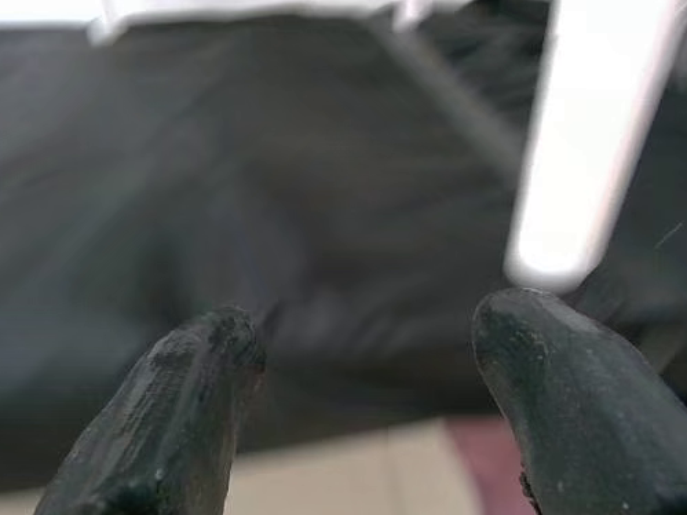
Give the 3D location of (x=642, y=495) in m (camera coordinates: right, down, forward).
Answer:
(0.031, 0.024, 0.057)

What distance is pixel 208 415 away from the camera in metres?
0.071

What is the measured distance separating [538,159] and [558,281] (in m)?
0.044

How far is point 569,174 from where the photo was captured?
18.0 cm

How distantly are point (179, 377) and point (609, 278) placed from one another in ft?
0.562

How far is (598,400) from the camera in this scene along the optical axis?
0.066 metres

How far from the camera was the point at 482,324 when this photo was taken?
95mm

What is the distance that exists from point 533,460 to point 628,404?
0.059 feet

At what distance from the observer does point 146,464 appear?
5.9 centimetres

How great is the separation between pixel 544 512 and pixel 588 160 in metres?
0.132

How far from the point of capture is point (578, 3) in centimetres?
15.9

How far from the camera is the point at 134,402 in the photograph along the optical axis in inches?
2.65

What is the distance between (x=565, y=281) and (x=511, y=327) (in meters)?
0.122

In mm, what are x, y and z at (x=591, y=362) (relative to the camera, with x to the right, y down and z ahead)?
(31, 13, 71)

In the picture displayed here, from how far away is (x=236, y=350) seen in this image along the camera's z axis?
0.087 meters

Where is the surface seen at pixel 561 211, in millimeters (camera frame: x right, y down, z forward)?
(71, -15, 185)

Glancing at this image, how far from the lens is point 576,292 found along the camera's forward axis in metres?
0.197
